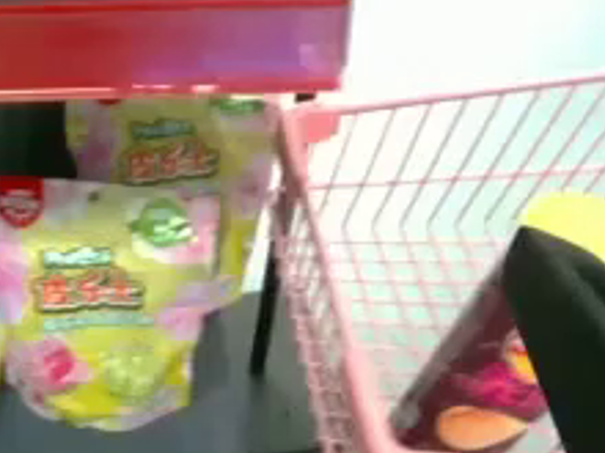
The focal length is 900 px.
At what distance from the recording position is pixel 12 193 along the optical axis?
59.2 centimetres

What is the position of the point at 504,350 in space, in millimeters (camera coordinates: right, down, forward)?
(97, 64, 489)

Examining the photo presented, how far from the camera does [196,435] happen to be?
0.69 metres

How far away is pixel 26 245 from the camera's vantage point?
596mm

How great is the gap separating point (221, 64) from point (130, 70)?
3.8cm

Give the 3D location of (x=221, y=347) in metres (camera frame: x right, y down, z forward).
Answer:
(-0.069, 0.102, 0.751)

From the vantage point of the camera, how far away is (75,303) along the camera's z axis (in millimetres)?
615

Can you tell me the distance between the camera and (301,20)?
1.261ft

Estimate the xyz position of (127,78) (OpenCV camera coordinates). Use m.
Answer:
(-0.073, -0.061, 0.374)

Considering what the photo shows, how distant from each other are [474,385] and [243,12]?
9.61 inches

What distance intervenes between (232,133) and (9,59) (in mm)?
358

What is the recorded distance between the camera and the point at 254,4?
0.38 m

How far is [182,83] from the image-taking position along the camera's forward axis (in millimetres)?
380

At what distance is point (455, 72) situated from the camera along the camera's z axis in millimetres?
2130

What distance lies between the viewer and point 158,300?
61.5cm
